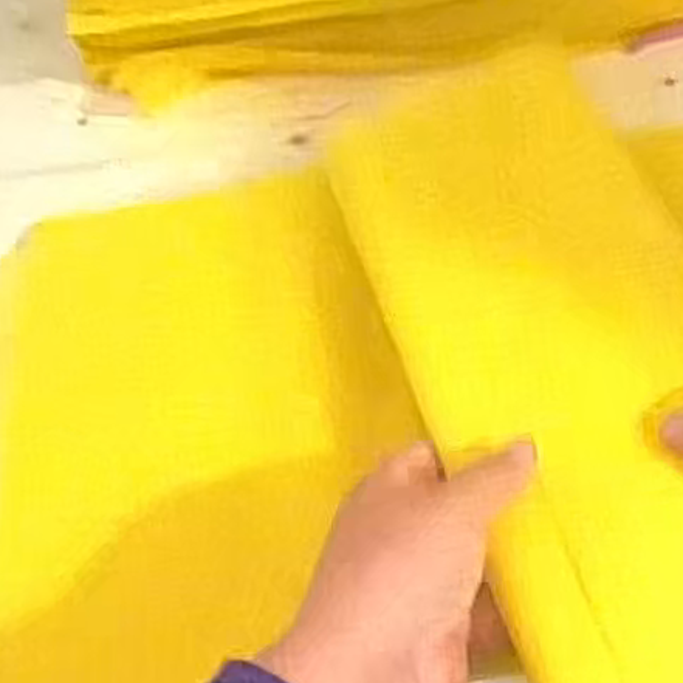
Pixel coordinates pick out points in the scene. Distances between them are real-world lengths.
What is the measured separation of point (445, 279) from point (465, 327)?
1.05 inches

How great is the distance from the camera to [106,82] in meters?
0.66

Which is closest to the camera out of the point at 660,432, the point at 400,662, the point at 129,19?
the point at 400,662

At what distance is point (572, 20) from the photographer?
24.40 inches

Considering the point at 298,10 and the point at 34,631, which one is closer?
the point at 34,631

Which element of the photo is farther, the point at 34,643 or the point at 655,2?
the point at 655,2

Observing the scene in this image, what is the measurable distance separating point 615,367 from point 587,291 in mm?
40

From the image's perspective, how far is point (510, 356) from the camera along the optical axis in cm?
44.6

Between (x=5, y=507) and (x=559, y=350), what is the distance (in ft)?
0.80

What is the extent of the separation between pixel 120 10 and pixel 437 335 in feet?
0.90

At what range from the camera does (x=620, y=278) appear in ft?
1.49

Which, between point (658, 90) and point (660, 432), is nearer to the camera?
point (660, 432)

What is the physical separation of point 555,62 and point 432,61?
4.01 inches

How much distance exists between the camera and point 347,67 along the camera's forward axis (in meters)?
0.64

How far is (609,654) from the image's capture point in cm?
35.5

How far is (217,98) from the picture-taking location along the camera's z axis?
65.7 centimetres

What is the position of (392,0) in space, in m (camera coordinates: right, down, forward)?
(0.029, -0.192, 0.607)

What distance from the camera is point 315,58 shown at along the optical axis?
0.64 m

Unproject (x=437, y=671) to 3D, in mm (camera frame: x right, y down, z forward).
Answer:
(30, 103, 339)

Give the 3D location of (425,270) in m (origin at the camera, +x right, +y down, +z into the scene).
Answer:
(0.037, -0.031, 0.475)

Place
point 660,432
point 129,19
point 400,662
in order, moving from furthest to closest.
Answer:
point 129,19 > point 660,432 > point 400,662

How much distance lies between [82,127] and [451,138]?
24.7 cm

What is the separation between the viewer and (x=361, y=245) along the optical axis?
50.2 centimetres
